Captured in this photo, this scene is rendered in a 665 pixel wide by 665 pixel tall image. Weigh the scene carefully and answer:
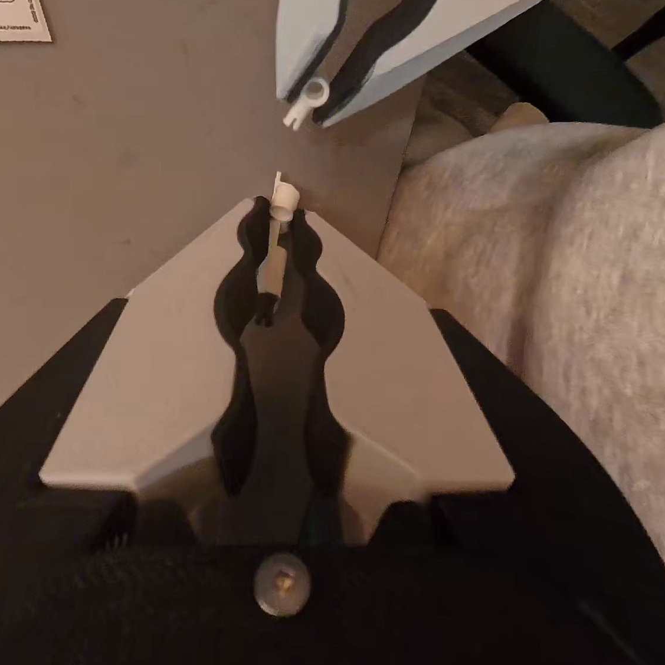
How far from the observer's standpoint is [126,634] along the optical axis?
5.0cm

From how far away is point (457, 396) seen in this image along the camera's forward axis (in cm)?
8.1

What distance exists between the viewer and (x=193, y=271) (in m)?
0.10

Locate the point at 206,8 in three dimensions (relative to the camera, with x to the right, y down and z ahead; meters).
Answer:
(-0.048, -0.122, 0.157)

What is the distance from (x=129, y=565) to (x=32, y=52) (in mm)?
151

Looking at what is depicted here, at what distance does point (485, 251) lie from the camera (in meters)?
0.17

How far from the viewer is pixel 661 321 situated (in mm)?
132

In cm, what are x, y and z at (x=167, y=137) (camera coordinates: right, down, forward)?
(-5.5, -6.5, 14.3)

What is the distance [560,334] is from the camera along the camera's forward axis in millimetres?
145

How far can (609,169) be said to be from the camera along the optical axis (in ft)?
0.52

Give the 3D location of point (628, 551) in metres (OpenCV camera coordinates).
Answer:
(0.035, 0.025, 0.065)

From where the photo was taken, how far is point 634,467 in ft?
0.42

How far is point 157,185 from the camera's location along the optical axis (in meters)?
0.14
